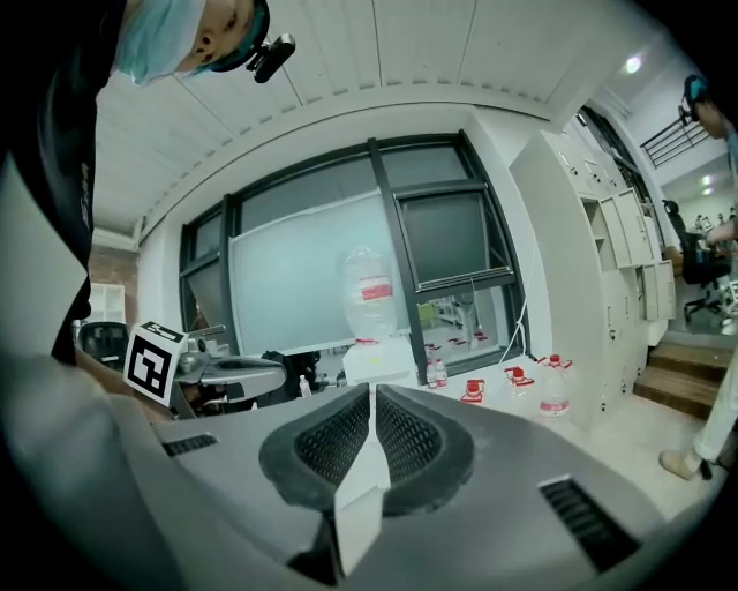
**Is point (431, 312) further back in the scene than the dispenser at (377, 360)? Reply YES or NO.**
YES

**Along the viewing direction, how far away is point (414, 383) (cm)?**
Estimated at 72.2 centimetres.

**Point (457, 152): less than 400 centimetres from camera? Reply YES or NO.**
YES

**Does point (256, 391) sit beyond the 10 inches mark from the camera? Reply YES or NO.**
NO

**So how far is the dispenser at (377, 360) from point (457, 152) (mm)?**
My estimate is 2241 millimetres.

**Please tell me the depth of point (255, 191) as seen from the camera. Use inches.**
Somewhere near 62.1 inches.

